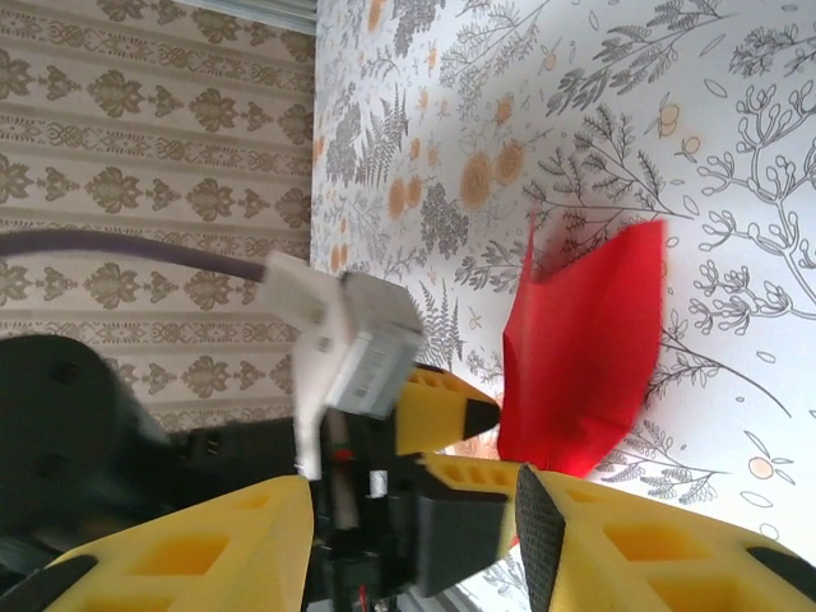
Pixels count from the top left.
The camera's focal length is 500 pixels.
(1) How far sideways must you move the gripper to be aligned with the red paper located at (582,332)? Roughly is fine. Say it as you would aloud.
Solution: nine centimetres to the right
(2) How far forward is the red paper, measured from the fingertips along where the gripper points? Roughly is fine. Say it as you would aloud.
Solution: sixteen centimetres
